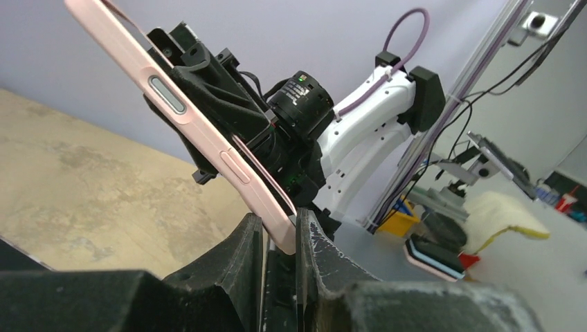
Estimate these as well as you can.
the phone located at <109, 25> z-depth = 11 cm.
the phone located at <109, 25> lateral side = Left.
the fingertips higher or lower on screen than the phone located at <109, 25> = Lower.
